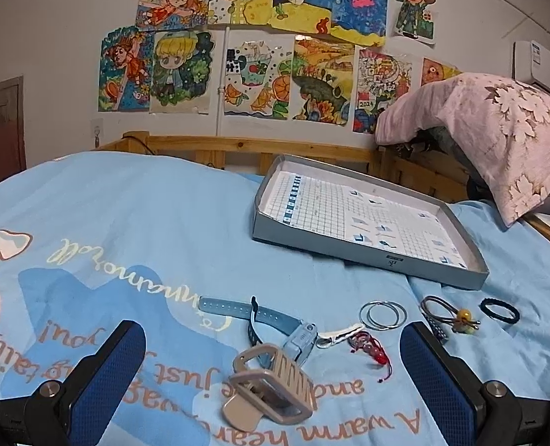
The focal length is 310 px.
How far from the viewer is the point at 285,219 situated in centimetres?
43.3

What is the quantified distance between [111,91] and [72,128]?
25.8 cm

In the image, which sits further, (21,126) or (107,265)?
(21,126)

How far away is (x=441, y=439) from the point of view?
161mm

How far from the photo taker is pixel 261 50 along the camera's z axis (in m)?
1.09

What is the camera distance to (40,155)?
1.14 meters

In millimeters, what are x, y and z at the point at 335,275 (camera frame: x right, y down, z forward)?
(74, 64, 365)

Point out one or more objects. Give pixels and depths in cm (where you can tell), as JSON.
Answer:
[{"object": "blue watch", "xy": [272, 322], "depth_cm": 27.7}, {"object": "black hair band", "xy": [500, 311]}, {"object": "red string charm", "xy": [370, 345]}, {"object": "grey tray", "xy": [365, 257], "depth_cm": 36.9}]

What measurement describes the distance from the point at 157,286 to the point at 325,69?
114.9 centimetres

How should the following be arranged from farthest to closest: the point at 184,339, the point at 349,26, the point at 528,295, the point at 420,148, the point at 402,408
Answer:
the point at 349,26, the point at 420,148, the point at 528,295, the point at 184,339, the point at 402,408

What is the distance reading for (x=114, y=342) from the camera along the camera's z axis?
0.08m

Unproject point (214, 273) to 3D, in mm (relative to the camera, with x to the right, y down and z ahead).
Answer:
(-65, 54, 321)

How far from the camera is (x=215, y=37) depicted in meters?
1.05

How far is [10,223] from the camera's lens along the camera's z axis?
25.5 centimetres

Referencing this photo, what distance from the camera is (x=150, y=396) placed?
0.529ft

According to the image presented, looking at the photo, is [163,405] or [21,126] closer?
[163,405]

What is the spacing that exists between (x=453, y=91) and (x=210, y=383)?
0.85 m

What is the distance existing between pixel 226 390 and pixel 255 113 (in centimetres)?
113.6
